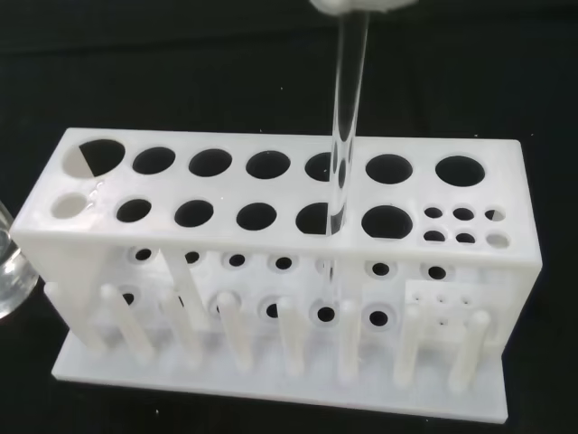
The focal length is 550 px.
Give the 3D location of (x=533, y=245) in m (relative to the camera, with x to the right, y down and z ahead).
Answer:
(0.097, 0.011, 0.223)

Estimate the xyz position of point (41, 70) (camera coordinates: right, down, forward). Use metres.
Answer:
(-0.218, -0.128, 0.484)

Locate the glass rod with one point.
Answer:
(346, 136)

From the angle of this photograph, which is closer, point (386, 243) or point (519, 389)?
point (386, 243)

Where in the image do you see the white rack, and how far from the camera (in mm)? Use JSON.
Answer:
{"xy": [271, 270], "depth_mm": 327}

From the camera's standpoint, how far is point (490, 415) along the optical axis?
0.265 meters

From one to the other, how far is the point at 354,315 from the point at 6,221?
0.211 meters

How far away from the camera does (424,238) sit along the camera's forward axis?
232 millimetres

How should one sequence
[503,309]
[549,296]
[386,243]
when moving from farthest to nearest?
[549,296]
[503,309]
[386,243]

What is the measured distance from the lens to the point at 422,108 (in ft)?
1.368

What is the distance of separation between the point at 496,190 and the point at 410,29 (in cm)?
28.6

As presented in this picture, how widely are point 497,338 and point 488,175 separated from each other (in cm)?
8.2

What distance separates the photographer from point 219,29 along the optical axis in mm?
505

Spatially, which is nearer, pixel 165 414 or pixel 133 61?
pixel 165 414

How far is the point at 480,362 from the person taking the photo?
0.282 m

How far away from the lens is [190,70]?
46.8 centimetres

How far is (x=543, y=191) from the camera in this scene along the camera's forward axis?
14.07 inches

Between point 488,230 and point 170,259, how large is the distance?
0.456 feet

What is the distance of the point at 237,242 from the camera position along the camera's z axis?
0.766 ft
